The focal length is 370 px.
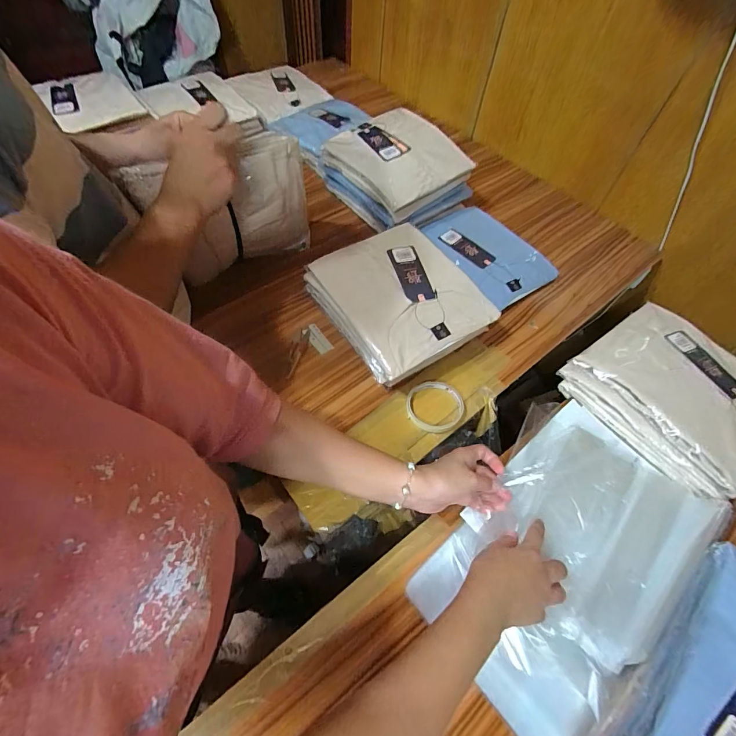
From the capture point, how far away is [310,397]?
1.888ft

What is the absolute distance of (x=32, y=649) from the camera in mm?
174

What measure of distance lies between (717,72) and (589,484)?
0.72 meters

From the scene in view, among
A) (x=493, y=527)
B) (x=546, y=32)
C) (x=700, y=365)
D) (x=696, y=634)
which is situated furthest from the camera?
(x=546, y=32)

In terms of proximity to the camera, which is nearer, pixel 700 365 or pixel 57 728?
pixel 57 728

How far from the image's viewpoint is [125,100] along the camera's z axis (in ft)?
2.64

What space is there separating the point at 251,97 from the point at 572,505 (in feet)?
3.97

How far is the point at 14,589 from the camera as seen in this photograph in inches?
6.48

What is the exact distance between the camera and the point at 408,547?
0.47 m

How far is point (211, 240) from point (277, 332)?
17.8 centimetres

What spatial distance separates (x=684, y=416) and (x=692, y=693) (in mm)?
326

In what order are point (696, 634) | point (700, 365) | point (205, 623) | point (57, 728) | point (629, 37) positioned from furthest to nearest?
point (629, 37) → point (700, 365) → point (696, 634) → point (205, 623) → point (57, 728)

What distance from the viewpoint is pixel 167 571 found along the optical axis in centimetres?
23.0

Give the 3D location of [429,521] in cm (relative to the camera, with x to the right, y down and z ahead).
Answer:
(8.1, 20.2, 48.7)

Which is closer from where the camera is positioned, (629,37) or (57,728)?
(57,728)

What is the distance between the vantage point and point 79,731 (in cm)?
17.6

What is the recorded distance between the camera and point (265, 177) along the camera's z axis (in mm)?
601

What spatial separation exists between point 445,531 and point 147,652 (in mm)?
350

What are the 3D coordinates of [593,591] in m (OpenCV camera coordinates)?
(0.258, 0.256, 0.423)

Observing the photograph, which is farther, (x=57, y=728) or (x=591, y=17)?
(x=591, y=17)

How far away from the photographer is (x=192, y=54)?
152.9 centimetres

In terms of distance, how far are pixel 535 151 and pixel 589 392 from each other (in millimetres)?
702

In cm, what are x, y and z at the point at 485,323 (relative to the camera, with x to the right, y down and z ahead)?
(18.3, -7.0, 57.6)
